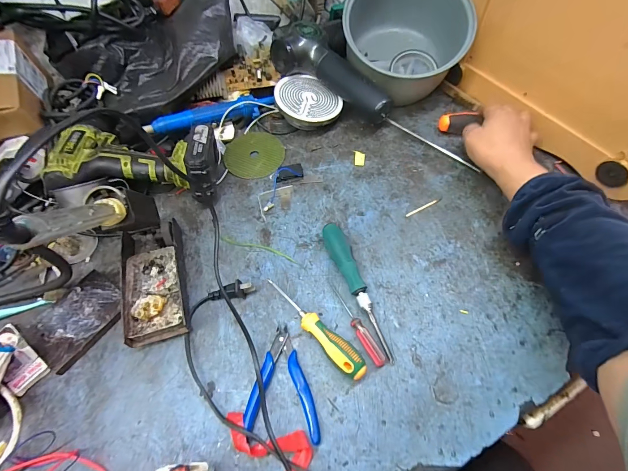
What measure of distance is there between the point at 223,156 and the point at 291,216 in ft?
0.590

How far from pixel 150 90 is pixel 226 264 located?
0.322 metres

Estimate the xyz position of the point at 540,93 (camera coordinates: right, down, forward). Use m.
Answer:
(0.355, -0.222, 0.490)

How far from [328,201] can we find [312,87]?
0.232 m

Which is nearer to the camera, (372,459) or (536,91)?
(372,459)

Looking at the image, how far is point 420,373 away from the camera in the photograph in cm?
34.6

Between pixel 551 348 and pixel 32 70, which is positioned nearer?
pixel 551 348

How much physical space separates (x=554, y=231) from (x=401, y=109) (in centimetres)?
36.2

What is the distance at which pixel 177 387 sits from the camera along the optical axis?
1.153ft

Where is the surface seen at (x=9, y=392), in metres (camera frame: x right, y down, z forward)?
(-0.322, 0.166, 0.331)

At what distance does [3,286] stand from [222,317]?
1.038ft

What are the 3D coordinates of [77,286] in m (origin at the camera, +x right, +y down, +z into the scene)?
(-0.308, 0.067, 0.408)

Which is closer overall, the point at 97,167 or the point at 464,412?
the point at 464,412

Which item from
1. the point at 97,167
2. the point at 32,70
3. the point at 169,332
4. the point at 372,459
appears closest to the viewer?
the point at 372,459

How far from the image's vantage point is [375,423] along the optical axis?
323mm

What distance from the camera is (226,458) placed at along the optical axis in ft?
1.020

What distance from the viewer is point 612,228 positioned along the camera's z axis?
0.962ft

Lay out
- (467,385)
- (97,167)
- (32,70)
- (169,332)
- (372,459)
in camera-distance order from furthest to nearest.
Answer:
(32,70), (97,167), (169,332), (467,385), (372,459)

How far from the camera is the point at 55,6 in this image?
1.618 ft

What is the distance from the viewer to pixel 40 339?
37.5cm

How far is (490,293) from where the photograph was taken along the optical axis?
0.392m

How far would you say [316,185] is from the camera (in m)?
0.501

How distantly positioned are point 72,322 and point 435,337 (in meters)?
0.440
